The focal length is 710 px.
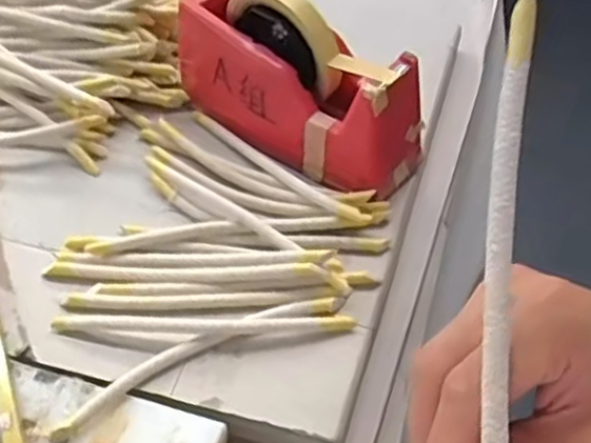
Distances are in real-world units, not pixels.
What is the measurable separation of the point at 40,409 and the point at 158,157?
202 millimetres

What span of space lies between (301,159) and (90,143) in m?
0.166

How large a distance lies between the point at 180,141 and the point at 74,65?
4.64 inches

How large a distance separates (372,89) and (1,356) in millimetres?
286

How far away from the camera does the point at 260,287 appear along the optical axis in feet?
1.524

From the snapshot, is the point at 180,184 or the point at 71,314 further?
the point at 180,184

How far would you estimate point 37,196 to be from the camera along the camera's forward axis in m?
0.534

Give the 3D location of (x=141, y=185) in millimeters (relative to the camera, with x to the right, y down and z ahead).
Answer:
(-114, -27, 539)

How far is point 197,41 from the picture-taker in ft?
1.801

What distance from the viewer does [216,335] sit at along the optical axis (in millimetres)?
442

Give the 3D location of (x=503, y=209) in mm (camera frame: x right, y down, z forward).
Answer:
(73, -4, 248)

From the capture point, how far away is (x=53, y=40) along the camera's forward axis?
59.2 centimetres

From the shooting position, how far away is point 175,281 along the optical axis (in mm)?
476

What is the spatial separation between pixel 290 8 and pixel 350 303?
204 millimetres

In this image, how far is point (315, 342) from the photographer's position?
1.471 ft

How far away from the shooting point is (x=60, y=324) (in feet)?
1.491

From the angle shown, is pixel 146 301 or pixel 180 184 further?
pixel 180 184

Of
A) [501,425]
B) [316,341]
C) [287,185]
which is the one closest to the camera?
[501,425]

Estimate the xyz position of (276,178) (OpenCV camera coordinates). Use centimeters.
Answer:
(-1.4, -3.2, 53.1)

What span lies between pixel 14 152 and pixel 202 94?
0.501ft

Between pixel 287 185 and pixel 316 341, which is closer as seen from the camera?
pixel 316 341

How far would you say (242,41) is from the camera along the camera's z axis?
0.522 m

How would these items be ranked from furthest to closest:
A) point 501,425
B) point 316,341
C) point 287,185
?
1. point 287,185
2. point 316,341
3. point 501,425
